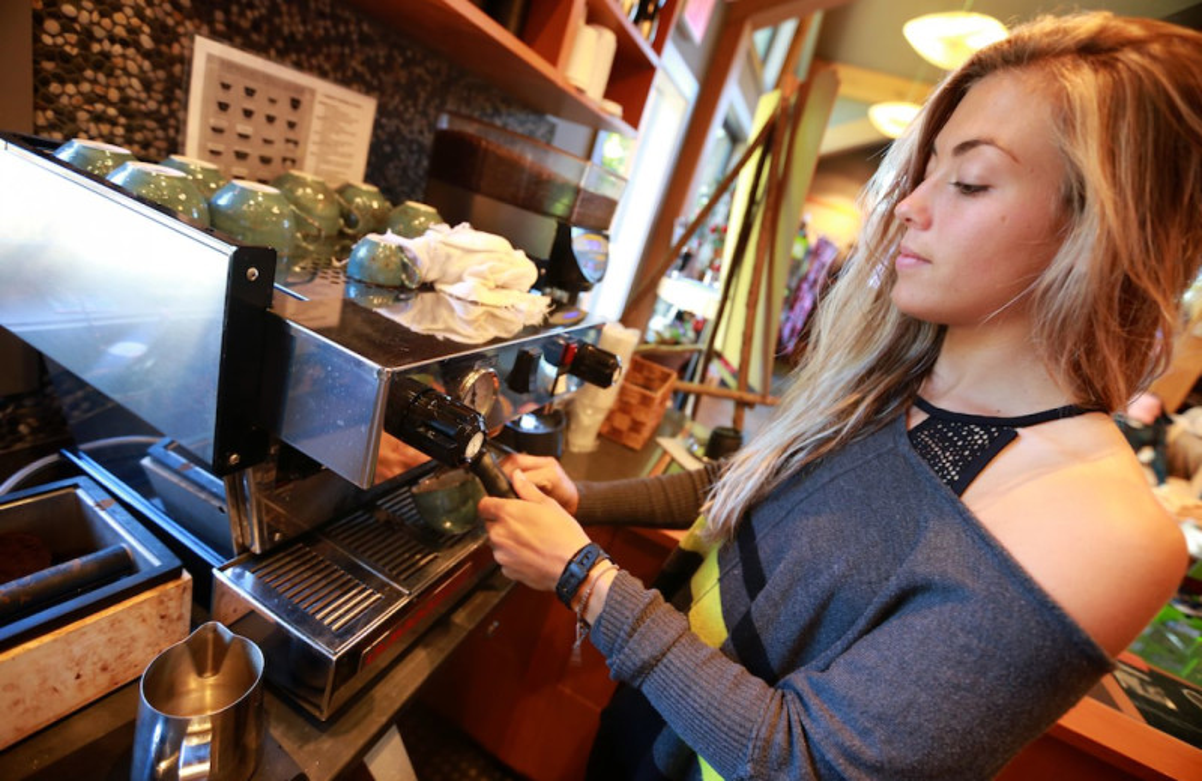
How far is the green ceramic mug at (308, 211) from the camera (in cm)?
86.7
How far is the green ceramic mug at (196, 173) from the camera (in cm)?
70.4
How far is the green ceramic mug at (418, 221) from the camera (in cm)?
92.7
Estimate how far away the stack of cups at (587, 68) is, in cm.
126.0
